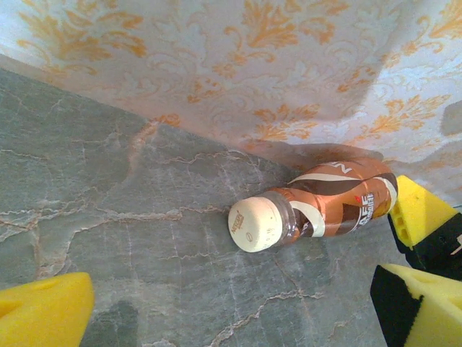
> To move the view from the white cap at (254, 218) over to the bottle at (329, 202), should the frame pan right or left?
right
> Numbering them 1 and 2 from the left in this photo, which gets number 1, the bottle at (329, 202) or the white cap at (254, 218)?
the white cap
